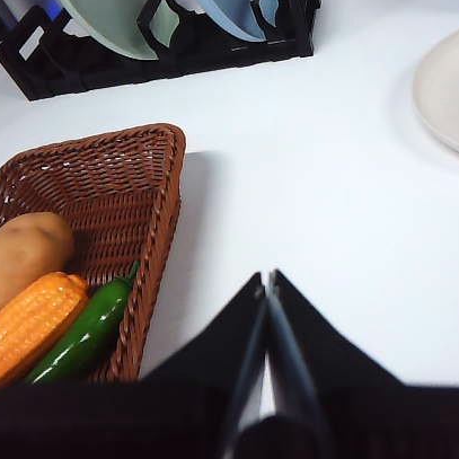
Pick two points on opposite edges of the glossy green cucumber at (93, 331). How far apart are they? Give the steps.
Actual size ≈ 3.0 cm
Endpoints: (77, 318), (110, 345)
Apparent size = √((110 - 77)² + (345 - 318)²) = 43 px
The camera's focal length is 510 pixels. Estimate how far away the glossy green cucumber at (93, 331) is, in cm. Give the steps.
Distance from the camera = focal length × actual size / apparent size = 510 × 3.0 / 43 = 35.6 cm
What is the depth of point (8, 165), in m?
0.48
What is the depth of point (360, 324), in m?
0.35
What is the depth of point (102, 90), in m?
0.67
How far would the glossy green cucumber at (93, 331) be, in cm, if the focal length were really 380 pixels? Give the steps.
Distance from the camera = focal length × actual size / apparent size = 380 × 3.0 / 43 = 26.5 cm
